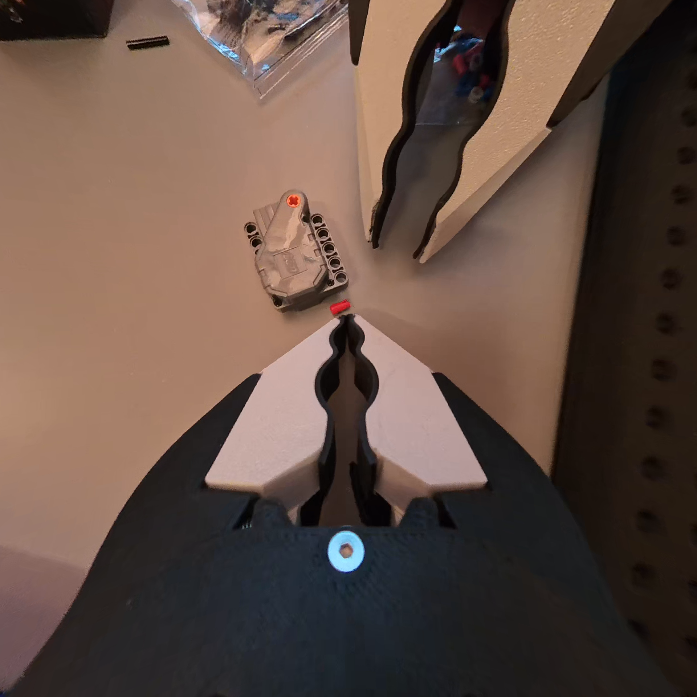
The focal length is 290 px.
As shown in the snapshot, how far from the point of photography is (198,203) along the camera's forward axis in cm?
16.4

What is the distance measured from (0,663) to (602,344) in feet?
1.041

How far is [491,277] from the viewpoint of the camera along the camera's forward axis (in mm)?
159

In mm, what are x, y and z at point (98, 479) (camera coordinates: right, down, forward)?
(-124, 64, 145)

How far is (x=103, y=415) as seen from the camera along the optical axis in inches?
5.85

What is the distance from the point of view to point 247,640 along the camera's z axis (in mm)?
40

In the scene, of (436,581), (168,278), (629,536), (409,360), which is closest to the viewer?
(436,581)

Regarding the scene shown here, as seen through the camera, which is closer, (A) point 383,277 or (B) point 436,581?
(B) point 436,581

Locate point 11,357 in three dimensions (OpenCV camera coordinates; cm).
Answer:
(-17.5, 0.4, 15.2)

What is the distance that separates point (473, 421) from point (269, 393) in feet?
0.191

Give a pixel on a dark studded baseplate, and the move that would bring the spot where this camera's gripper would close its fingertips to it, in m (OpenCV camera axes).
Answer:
(641,377), offset (0.132, 0.029, -0.019)

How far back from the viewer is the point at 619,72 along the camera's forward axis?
0.551ft

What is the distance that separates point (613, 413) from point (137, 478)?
228mm

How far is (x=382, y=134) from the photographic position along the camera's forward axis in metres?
0.113

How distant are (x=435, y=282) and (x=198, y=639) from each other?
156 mm

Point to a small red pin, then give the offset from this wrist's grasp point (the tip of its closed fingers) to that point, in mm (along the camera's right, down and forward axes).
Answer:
(340, 306), offset (-4, -6, -1)

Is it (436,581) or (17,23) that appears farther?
(17,23)

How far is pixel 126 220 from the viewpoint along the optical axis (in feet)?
0.531

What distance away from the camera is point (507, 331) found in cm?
15.5
